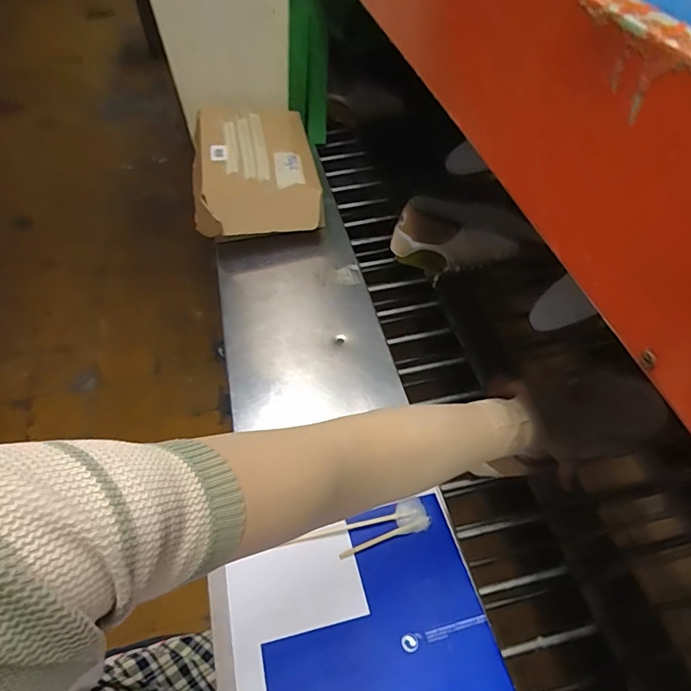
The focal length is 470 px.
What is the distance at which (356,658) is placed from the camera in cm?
43.2

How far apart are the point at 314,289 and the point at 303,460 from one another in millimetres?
512

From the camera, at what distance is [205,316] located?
75.40 inches

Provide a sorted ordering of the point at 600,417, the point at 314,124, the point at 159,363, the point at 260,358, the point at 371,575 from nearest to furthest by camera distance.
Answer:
the point at 371,575
the point at 600,417
the point at 260,358
the point at 314,124
the point at 159,363

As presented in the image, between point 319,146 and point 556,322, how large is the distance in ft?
2.411

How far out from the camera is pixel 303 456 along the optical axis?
32.2cm

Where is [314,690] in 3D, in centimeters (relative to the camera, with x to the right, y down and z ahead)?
(-2.9, 31.8, 41.4)

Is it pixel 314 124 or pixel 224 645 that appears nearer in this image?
pixel 224 645

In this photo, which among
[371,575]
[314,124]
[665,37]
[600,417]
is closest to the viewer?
[665,37]

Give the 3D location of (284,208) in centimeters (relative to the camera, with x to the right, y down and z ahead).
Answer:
(-10.9, -24.2, 86.0)

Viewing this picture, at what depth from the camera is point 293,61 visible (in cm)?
106.8

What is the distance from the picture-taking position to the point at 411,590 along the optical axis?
47.4 centimetres

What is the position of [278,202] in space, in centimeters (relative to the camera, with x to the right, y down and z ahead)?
(-11.9, -25.2, 86.0)

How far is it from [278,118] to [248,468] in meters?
0.929

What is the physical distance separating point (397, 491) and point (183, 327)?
1.717 m

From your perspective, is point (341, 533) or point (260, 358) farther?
point (260, 358)

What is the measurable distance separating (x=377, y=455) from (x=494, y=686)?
10.68 inches

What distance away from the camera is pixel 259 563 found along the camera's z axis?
487mm

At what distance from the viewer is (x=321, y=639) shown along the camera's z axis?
443mm

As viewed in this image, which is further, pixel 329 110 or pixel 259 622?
pixel 329 110

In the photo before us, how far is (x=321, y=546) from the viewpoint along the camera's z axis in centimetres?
50.4

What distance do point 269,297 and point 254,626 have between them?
50.6cm

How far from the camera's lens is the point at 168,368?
195.1 cm
